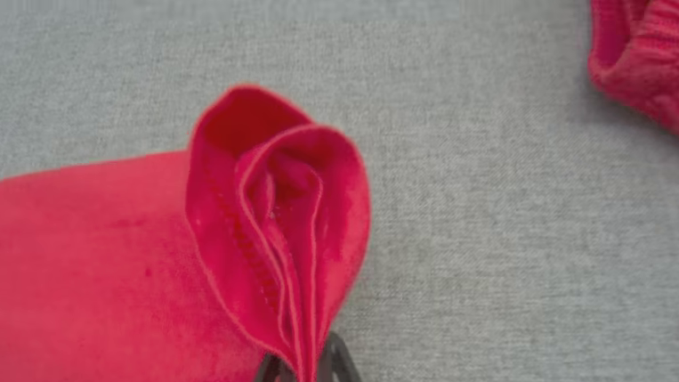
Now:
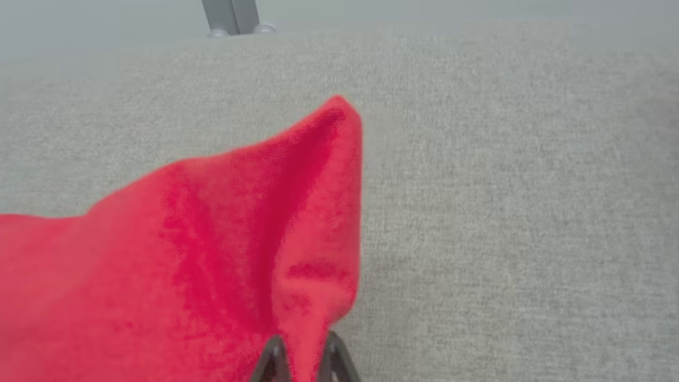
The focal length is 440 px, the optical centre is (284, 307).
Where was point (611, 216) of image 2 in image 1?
[448, 59]
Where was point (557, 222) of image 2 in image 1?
[394, 69]
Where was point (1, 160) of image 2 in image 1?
out of view
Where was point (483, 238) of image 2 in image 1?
[319, 91]
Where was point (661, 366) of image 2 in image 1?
[478, 197]
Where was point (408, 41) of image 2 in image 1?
out of view
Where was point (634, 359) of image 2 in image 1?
[454, 193]
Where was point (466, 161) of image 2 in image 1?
[310, 16]
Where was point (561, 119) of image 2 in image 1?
out of view
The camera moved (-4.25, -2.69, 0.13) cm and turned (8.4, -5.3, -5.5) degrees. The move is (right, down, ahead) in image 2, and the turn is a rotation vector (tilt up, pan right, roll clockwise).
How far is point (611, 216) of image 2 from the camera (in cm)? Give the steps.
In image 1: (448, 59)
Lens distortion: too large to triangulate
Depth ≈ 16.7 cm
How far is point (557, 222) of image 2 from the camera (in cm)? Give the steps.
In image 1: (394, 69)
Lens distortion: small
Without the rotation = (394, 69) rotated by (-8.4, 5.3, 5.5) degrees = (449, 154)
Shift in x = 449 - 557 = -108 px
Pixels from centre = 449 - 284 = 165 px
Depth = (focal length × move right - pixels from centre × move ahead) / shift = (440 × (-4.25) - 165 × 0.13) / (-108) = (-1870 - 21.45) / (-108) = -1891.45 / (-108) = 17.5 cm
